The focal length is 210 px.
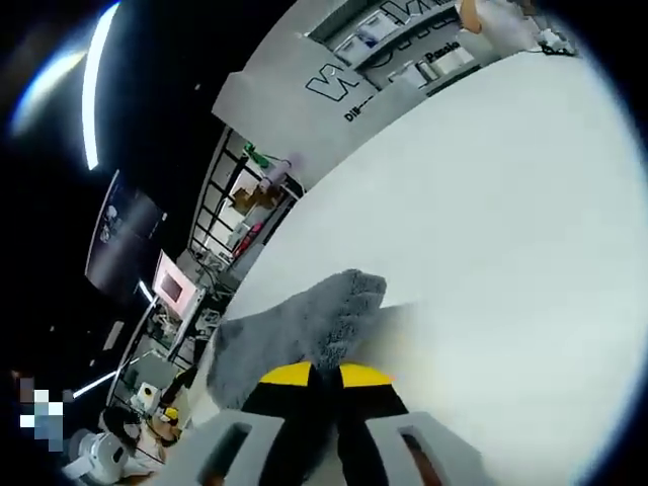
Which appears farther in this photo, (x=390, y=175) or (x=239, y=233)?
(x=239, y=233)

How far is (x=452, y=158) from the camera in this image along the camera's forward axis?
243 millimetres

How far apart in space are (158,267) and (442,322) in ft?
3.330

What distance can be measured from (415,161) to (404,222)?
0.565ft

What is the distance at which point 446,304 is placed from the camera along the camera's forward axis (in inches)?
5.34

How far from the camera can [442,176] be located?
0.237 metres

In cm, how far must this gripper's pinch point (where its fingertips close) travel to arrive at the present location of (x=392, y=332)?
5.3

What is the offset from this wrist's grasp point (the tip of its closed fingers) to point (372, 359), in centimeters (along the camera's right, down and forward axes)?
(2.6, 2.4, 2.7)

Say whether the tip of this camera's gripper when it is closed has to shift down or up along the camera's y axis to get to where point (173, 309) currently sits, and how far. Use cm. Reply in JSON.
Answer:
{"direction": "down", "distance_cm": 18.7}

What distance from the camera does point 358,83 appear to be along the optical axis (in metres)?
1.774

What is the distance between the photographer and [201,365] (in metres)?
0.611

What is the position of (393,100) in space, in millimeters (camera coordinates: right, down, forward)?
(442, -1048, 1050)

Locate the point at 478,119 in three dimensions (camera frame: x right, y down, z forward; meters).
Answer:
(0.268, -0.248, 0.238)

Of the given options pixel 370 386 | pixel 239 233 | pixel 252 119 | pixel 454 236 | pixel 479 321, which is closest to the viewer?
pixel 370 386

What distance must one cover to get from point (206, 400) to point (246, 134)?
3.047 m

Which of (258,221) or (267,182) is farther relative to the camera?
(258,221)

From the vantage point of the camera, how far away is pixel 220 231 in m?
5.248

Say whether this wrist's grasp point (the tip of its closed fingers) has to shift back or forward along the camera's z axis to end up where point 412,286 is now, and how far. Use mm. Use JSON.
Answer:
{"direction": "forward", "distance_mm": 46}

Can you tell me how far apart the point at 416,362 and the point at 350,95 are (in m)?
2.695

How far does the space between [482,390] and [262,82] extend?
3089mm

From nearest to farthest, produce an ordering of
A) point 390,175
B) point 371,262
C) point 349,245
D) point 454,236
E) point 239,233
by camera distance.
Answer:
point 454,236, point 371,262, point 349,245, point 390,175, point 239,233

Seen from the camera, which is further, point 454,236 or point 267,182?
point 267,182

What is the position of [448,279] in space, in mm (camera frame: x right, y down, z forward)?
(96, 15, 147)

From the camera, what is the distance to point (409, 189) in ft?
0.937

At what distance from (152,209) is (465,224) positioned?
0.910 m

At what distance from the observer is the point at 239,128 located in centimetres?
237.1

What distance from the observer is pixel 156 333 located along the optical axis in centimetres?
252.4
